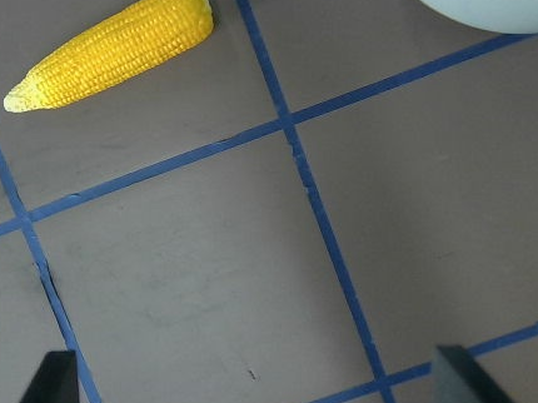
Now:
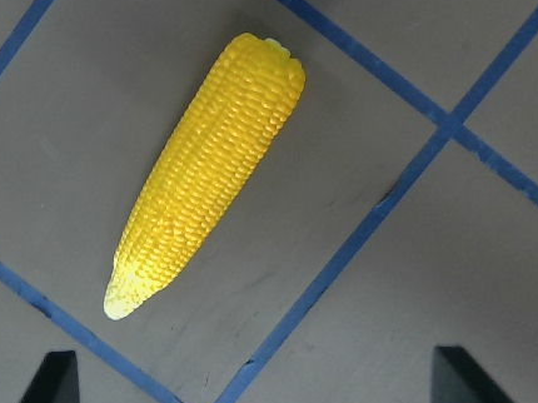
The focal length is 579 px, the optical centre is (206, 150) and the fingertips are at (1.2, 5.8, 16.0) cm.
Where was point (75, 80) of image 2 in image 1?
out of view
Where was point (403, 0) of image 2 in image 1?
[303, 27]
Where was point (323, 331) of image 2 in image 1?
[134, 202]
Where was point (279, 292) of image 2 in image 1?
[121, 161]
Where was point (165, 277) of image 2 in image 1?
[54, 99]
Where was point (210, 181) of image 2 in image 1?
[115, 55]
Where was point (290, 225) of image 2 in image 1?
[152, 123]
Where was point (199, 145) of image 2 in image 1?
[121, 29]
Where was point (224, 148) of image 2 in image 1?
[135, 40]
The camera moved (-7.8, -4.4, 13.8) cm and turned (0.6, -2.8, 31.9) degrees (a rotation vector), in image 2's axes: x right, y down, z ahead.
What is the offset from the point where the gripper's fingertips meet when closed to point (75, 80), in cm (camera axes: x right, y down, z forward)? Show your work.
Match in image 1: out of view, so can't triangulate
Depth by eye ≈ 35.8 cm
Right of the camera = (x − centre x) × depth ÷ focal length = (75 − 206) × 35.8 ÷ 579 = -8.1 cm
Down from the camera = (y − centre y) × depth ÷ focal length = (80 − 150) × 35.8 ÷ 579 = -4.3 cm
From the fingertips = (right, down, depth) − fingertips = (-8.1, -4.3, 35.8) − (1.2, 5.8, 16.0) = (-9.3, -10.1, 19.8) cm
Between the fingers? no
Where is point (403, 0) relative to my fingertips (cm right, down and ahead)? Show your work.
Match in image 1: (303, 27)
Lens distortion: small
Without the rotation = (303, 27) rotated by (-0.6, 2.8, -31.9) degrees = (252, -8)
Parallax in x = 252 − 403 = -151 px
Pixels from centre = 252 − 206 = 46 px
Depth = (focal length × move right − pixels from centre × move ahead) ÷ parallax = (579 × (-7.8) − 46 × 13.8) ÷ (-151) = (-4516.2 − 634.8) ÷ (-151) = -5151 ÷ (-151) = 34.1 cm
Right of the camera = (x − centre x) × depth ÷ focal length = (403 − 206) × 34.1 ÷ 579 = 11.6 cm
Down from the camera = (y − centre y) × depth ÷ focal length = (0 − 150) × 34.1 ÷ 579 = -8.8 cm
From the fingertips = (right, down, depth) − fingertips = (11.6, -8.8, 34.1) − (1.2, 5.8, 16.0) = (10.4, -14.6, 18.1) cm
Between the fingers? no
